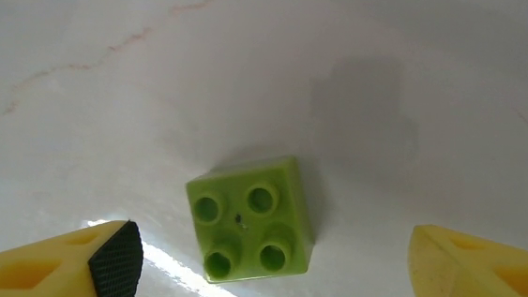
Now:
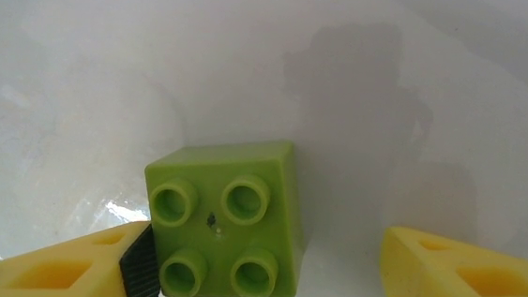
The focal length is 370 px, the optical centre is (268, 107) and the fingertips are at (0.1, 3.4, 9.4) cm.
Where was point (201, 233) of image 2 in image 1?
[231, 229]
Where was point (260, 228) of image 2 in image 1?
[274, 219]
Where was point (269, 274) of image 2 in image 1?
[285, 254]
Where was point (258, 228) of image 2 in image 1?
[272, 219]
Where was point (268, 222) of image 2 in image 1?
[279, 214]
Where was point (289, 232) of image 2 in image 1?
[296, 220]
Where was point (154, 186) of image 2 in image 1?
[194, 196]
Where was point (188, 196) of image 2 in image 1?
[220, 201]
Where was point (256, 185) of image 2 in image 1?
[268, 187]
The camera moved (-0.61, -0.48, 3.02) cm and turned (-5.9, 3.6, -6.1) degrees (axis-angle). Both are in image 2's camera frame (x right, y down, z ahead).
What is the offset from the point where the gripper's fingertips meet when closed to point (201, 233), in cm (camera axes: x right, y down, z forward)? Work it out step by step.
Same point in image 1: (231, 229)
Lens distortion: small
Corrected for the turn = (231, 229) rotated by (5.9, -3.6, 6.1) degrees = (198, 183)
Disparity in y = 183 - 233 = -50 px
Pixels from centre = 183 - 107 = 76 px
Depth = (focal length * move down - pixels from centre * move ahead) / disparity = (370 * (-0.48) - 76 * 3.02) / (-50) = (-177.6 - 229.52) / (-50) = -407.12 / (-50) = 8.1 cm
Right of the camera = (x - centre x) * depth / focal length = (201 - 268) * 8.1 / 370 = -1.5 cm
Down from the camera = (y - centre y) * depth / focal length = (233 - 107) * 8.1 / 370 = 2.8 cm
Offset = (right, down, depth) - fingertips = (-1.5, 2.8, 8.1) - (0.1, 3.4, 9.4) = (-1.6, -0.6, -1.3) cm
Between the fingers? maybe
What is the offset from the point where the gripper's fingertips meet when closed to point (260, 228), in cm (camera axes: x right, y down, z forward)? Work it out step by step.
Same point in image 1: (274, 219)
Lens distortion: small
Corrected for the turn = (274, 219) rotated by (5.9, -3.6, 6.1) degrees = (241, 178)
Disparity in y = 178 - 228 = -50 px
Pixels from centre = 178 - 107 = 71 px
Depth = (focal length * move down - pixels from centre * move ahead) / disparity = (370 * (-0.48) - 71 * 3.02) / (-50) = (-177.6 - 214.42) / (-50) = -392.02 / (-50) = 7.8 cm
Right of the camera = (x - centre x) * depth / focal length = (260 - 268) * 7.8 / 370 = -0.2 cm
Down from the camera = (y - centre y) * depth / focal length = (228 - 107) * 7.8 / 370 = 2.6 cm
Offset = (right, down, depth) - fingertips = (-0.2, 2.6, 7.8) - (0.1, 3.4, 9.4) = (-0.3, -0.8, -1.6) cm
Between the fingers? maybe
